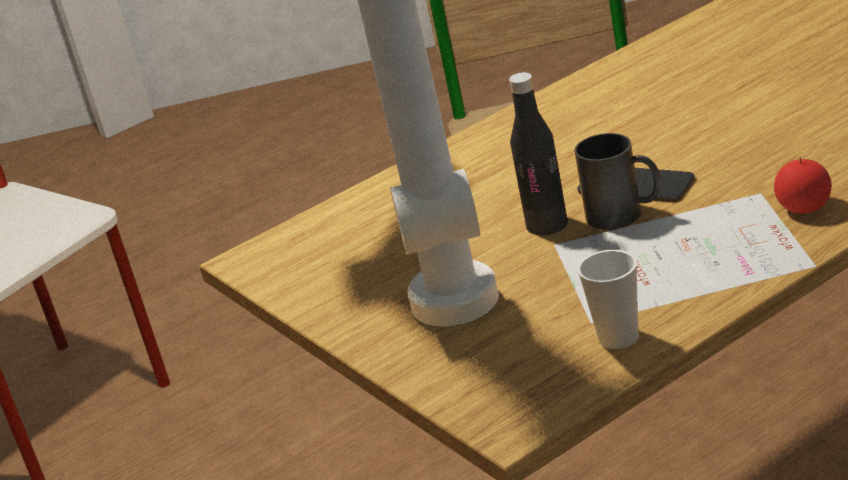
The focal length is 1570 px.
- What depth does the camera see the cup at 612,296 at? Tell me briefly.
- The camera sees the cup at 612,296 at a depth of 1.88 m.
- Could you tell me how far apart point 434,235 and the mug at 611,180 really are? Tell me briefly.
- From point 434,235 to the mug at 611,180 it is 0.29 m.
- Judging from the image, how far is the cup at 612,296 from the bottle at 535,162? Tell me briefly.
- The estimated distance from the bottle at 535,162 to the cup at 612,296 is 0.32 m.
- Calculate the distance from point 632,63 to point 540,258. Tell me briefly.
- The distance separating point 632,63 and point 540,258 is roughly 0.61 m.
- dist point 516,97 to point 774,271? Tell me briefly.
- The Euclidean distance from point 516,97 to point 774,271 measures 0.41 m.
